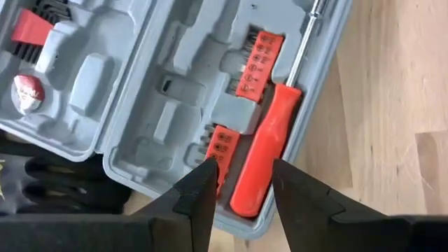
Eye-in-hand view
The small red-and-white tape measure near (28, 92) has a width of 0.8 inches.
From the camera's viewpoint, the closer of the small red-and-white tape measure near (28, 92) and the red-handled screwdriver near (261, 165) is the red-handled screwdriver.
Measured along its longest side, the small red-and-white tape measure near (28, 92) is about 1.2 inches.
